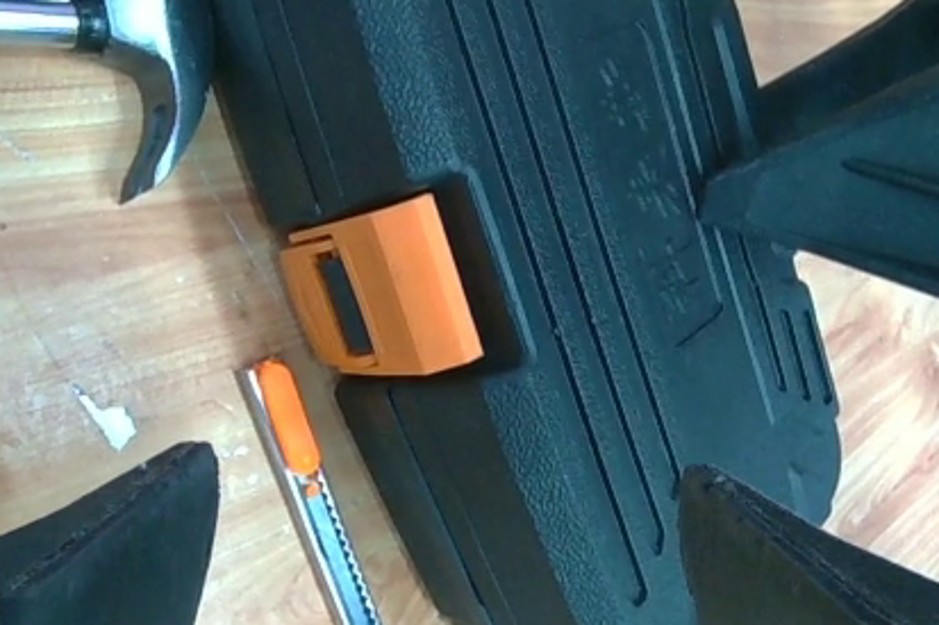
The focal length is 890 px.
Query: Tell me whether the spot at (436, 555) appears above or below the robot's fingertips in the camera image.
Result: Below
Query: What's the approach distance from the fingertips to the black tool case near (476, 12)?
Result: 0.092 metres
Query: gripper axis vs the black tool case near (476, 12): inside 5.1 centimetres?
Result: Yes
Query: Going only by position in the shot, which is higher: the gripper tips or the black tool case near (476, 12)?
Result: The black tool case near (476, 12)
